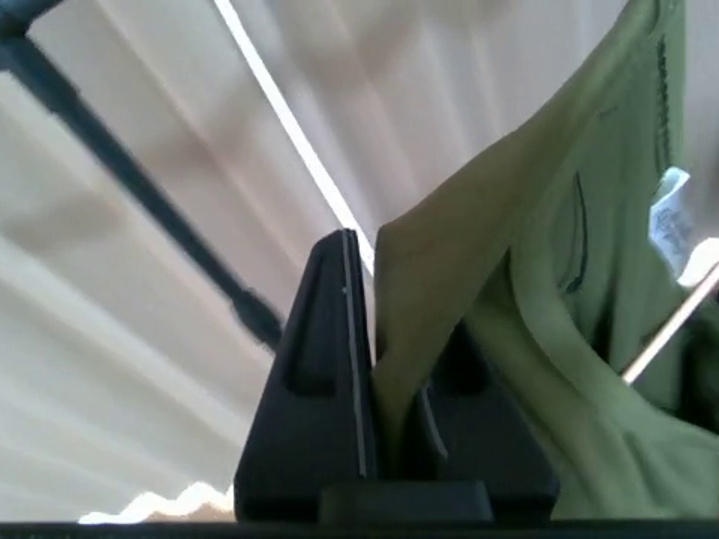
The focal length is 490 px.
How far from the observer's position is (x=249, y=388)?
70.3cm

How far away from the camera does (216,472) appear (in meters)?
0.807

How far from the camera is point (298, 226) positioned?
55.7 centimetres

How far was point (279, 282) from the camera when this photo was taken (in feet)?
1.948

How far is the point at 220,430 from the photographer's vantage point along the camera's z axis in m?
0.741

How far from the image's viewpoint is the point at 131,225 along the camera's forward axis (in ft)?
1.621

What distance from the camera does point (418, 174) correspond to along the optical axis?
57.1 centimetres

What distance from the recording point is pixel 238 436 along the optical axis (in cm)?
77.1
